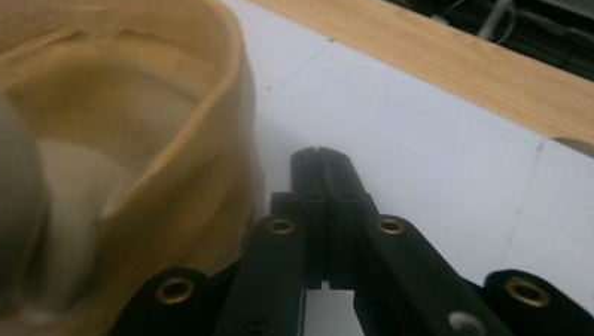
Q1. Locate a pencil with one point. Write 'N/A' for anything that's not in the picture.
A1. N/A

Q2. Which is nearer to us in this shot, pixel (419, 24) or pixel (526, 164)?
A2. pixel (526, 164)

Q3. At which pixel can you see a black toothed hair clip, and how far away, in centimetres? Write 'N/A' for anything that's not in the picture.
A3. N/A

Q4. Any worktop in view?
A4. yep

